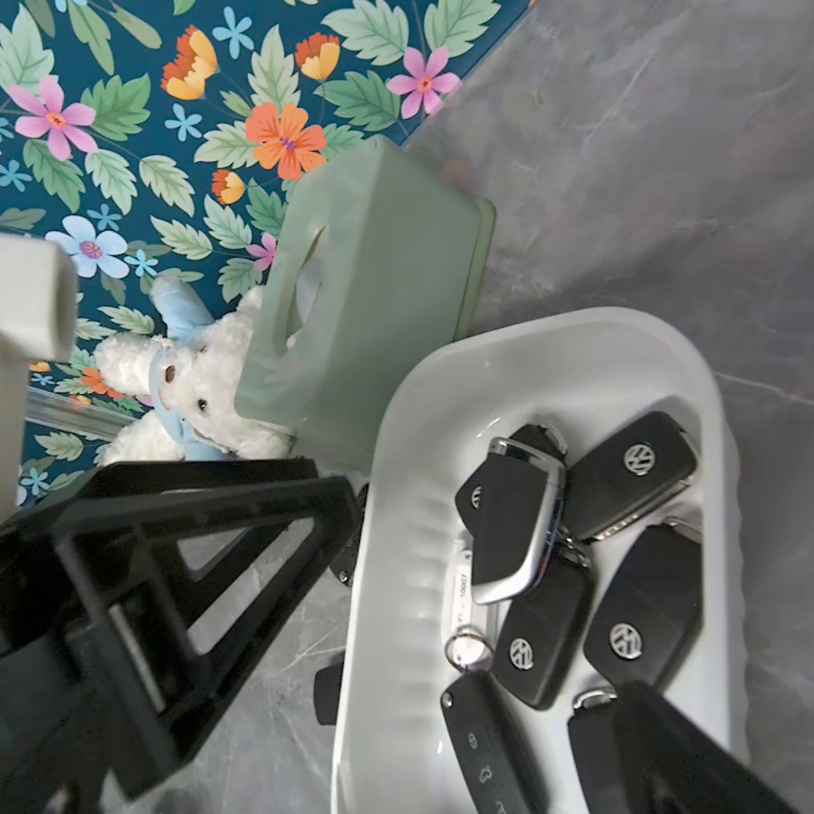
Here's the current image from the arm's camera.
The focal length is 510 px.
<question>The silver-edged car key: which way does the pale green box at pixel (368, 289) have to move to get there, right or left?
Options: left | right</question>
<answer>right</answer>
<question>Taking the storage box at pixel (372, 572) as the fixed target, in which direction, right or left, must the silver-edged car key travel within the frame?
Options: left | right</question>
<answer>left</answer>
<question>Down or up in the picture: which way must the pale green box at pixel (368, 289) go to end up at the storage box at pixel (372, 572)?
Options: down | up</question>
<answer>down</answer>
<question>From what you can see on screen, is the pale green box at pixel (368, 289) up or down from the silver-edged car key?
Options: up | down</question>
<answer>up</answer>
